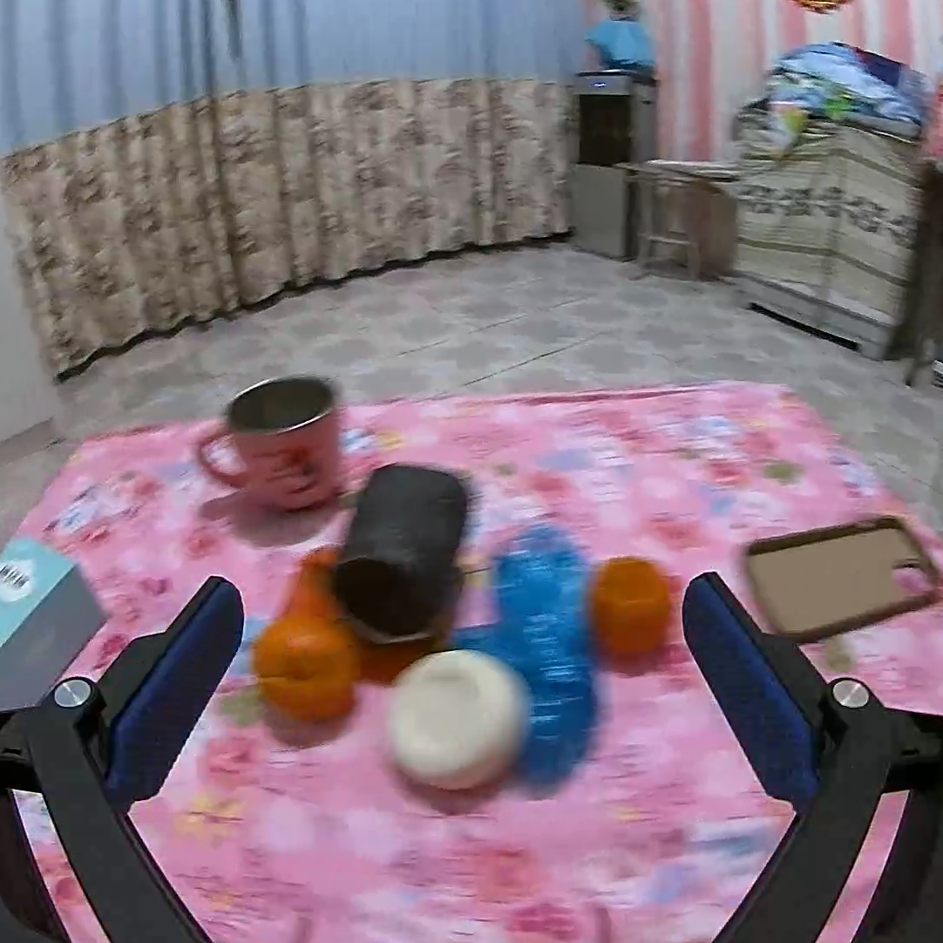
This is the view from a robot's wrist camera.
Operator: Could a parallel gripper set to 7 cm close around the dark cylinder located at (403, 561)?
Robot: yep
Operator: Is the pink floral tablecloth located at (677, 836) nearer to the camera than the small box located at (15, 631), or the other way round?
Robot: the pink floral tablecloth
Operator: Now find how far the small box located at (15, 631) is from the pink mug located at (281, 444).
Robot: around 19.5 cm
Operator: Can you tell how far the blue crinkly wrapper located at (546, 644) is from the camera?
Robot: around 21.9 cm
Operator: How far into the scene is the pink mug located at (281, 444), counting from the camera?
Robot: around 30.8 cm
